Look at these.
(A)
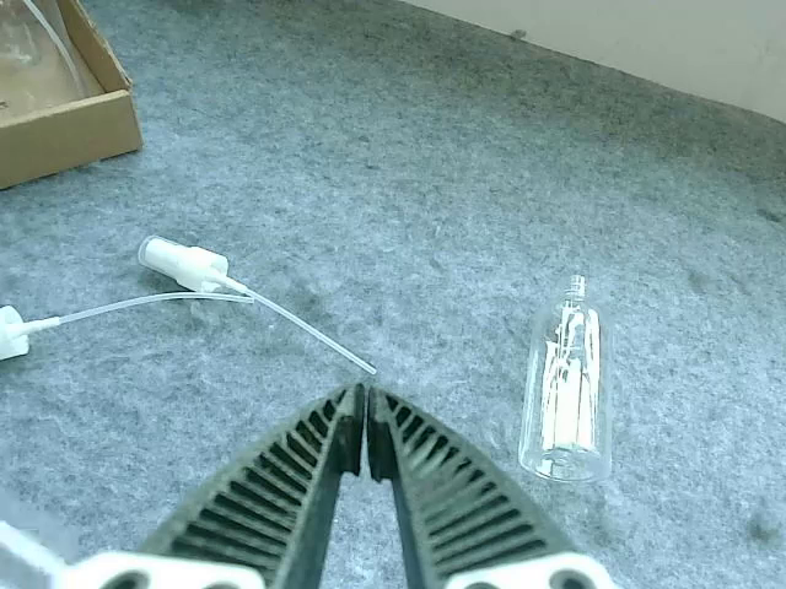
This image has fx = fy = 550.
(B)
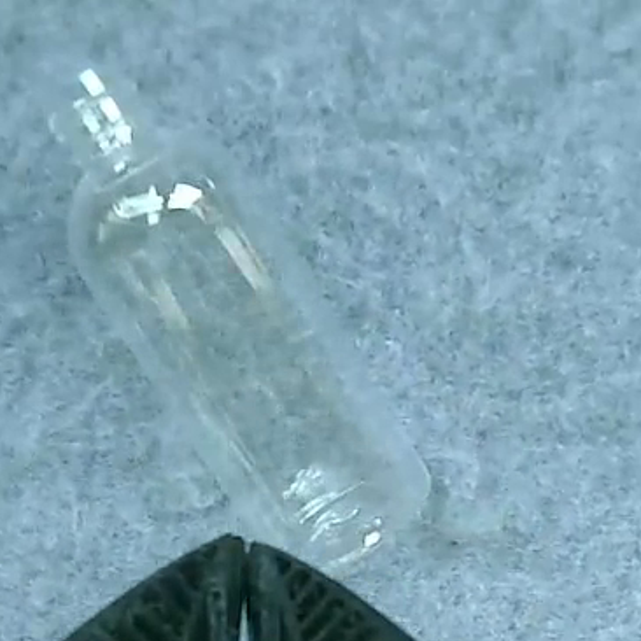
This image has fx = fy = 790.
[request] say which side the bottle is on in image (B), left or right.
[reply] Left.
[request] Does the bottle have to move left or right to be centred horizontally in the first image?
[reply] Left.
